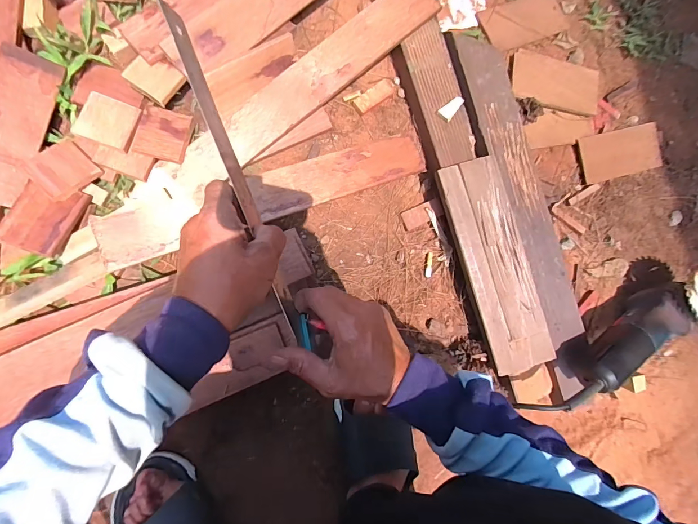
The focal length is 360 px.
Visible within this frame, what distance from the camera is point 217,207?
24.6 centimetres

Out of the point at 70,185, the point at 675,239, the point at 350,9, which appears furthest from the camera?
the point at 675,239

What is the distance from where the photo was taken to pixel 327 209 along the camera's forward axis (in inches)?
21.20

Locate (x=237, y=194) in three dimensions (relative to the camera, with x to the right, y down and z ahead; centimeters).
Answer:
(-8.7, -5.3, 27.9)

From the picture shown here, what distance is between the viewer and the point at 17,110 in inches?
17.57

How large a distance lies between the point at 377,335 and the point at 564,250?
454 millimetres

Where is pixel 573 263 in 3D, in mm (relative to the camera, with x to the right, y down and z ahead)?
(375, 2, 593)

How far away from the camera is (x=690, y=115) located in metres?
0.645

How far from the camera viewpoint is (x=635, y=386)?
1.893ft

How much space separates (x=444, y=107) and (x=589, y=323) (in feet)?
1.345

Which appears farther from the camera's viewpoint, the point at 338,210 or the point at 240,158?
the point at 338,210

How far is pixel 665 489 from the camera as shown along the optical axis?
1.944 ft

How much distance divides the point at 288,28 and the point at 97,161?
1.037 feet

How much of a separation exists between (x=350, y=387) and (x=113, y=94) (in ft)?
1.673

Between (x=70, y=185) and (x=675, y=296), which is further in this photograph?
(x=675, y=296)

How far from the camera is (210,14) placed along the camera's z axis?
0.461 m

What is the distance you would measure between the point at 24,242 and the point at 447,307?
55.9 centimetres

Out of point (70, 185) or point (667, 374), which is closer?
point (70, 185)

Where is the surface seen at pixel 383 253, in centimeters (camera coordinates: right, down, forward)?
(5.3, -1.3, 54.8)

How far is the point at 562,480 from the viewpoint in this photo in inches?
10.08

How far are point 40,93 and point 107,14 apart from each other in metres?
0.144

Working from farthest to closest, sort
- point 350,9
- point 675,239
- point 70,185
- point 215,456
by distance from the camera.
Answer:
point 675,239 > point 350,9 > point 215,456 > point 70,185

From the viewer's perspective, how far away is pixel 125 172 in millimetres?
470
